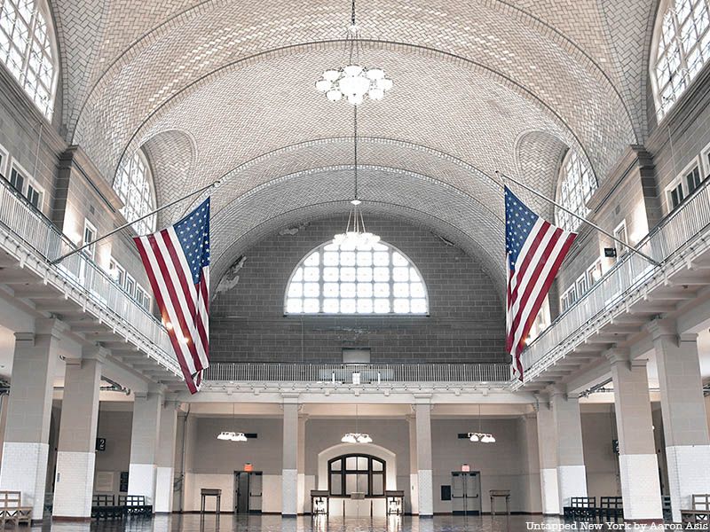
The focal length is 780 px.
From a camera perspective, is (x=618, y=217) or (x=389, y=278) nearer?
(x=618, y=217)

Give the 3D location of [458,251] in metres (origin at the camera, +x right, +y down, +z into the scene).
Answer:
(5.11, -0.72, 38.31)

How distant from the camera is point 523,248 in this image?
17.1 meters

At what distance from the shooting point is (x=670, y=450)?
58.7ft

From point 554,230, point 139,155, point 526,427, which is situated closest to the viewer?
point 554,230

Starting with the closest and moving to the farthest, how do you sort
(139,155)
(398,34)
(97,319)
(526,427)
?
(97,319), (398,34), (139,155), (526,427)

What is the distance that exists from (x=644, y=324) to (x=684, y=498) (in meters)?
4.13

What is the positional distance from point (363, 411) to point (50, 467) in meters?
14.9

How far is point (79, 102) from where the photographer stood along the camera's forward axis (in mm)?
20062

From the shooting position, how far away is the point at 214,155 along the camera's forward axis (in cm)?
2827

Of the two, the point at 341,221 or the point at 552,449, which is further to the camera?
the point at 341,221

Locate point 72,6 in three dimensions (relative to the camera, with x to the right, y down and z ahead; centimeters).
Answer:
(-695, -638, 1906)

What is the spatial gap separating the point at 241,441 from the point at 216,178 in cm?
1402

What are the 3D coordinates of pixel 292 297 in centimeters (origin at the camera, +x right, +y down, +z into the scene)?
(-306, 154, 3791)

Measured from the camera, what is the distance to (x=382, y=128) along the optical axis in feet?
96.8

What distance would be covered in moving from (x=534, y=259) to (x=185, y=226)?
7.66 meters

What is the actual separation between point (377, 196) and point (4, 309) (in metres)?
22.1

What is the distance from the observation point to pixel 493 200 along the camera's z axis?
3053 cm

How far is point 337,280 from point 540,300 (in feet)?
72.1

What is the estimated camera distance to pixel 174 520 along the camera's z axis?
79.7 feet

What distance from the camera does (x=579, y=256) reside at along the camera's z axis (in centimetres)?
2675

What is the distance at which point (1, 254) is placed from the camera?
14.1 metres
